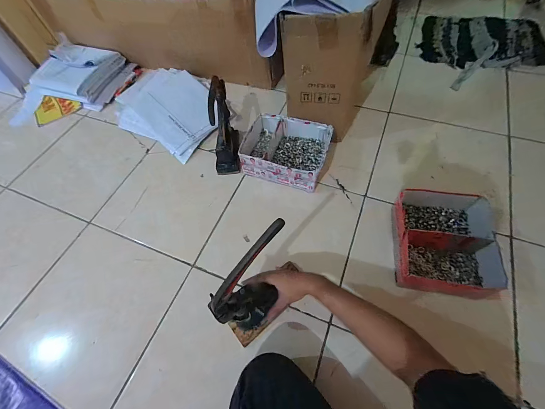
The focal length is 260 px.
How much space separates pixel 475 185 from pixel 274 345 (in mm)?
814

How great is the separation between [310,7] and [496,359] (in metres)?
0.907

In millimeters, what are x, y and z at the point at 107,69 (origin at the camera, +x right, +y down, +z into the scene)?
(-736, -601, 1151)

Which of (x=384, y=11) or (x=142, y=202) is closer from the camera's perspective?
(x=384, y=11)

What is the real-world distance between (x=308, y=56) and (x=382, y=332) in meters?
0.674

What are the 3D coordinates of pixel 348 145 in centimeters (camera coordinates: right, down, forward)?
(28.1, -21.8, 95.1)

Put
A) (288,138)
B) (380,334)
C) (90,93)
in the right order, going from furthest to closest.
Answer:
(90,93) → (288,138) → (380,334)

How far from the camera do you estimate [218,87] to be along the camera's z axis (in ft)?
2.695

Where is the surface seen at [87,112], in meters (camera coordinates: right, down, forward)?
(-0.830, -0.414, 1.161)

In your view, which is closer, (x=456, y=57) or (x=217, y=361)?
(x=217, y=361)

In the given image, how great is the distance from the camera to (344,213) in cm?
78.6

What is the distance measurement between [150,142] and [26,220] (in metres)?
0.498

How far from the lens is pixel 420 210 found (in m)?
0.756

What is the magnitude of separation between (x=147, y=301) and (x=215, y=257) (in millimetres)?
213

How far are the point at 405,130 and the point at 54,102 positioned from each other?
1.541 meters

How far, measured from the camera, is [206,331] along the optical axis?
25.34 inches

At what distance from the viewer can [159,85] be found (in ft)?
3.572

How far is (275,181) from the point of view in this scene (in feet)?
2.821

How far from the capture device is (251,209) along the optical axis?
2.703 feet

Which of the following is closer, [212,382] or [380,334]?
[380,334]

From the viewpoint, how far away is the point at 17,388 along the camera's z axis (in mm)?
621

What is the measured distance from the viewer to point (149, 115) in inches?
40.84

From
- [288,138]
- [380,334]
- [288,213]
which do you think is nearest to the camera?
[380,334]
